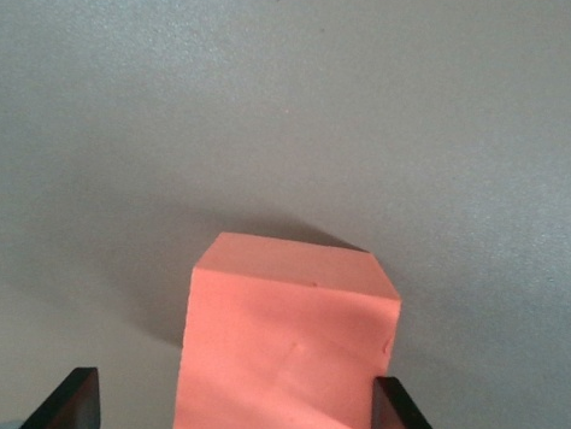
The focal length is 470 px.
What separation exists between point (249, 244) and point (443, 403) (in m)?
0.112

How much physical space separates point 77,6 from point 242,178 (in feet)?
0.310

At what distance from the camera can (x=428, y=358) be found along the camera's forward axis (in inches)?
7.93

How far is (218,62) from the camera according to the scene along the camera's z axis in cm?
18.4

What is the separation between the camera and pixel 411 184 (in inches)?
7.45

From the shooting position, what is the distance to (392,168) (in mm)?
188

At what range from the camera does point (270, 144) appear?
0.618ft

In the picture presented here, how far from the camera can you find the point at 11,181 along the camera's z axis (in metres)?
0.195

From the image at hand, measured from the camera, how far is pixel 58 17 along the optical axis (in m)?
0.183

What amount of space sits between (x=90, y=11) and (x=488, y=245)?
0.185m

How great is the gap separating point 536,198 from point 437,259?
0.148 feet

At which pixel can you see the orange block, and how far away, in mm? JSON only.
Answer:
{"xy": [286, 353], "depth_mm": 141}

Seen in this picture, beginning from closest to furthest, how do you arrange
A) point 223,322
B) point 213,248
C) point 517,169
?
1. point 223,322
2. point 213,248
3. point 517,169

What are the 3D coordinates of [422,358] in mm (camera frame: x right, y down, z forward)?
(59, 62, 202)

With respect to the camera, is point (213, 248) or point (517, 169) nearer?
point (213, 248)

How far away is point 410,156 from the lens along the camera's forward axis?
0.614 ft

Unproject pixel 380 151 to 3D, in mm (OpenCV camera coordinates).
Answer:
(37, -25, 187)

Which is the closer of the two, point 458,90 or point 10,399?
point 458,90
